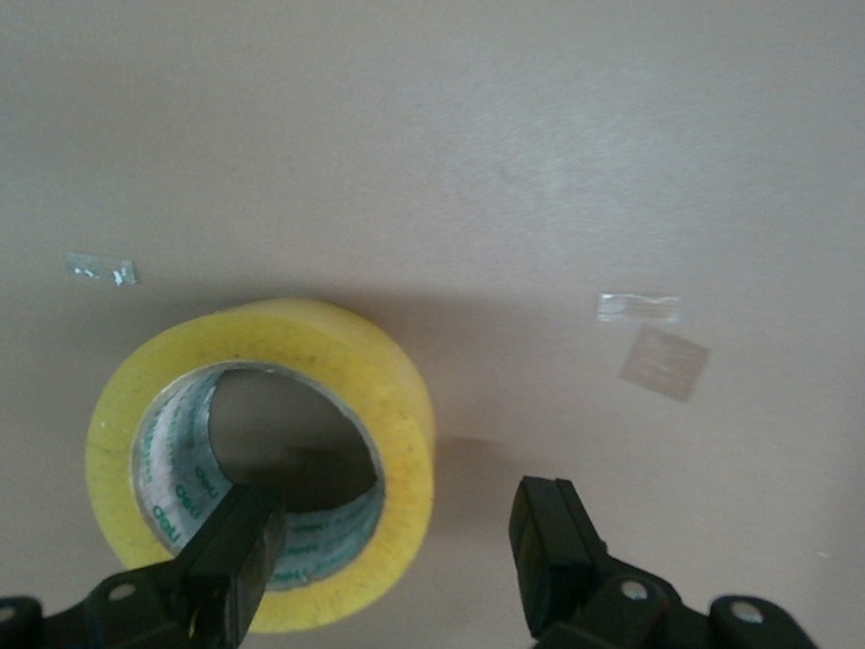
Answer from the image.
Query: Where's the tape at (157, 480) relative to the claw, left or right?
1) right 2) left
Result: 2)
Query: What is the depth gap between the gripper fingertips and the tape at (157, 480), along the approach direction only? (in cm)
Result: 1.1 centimeters
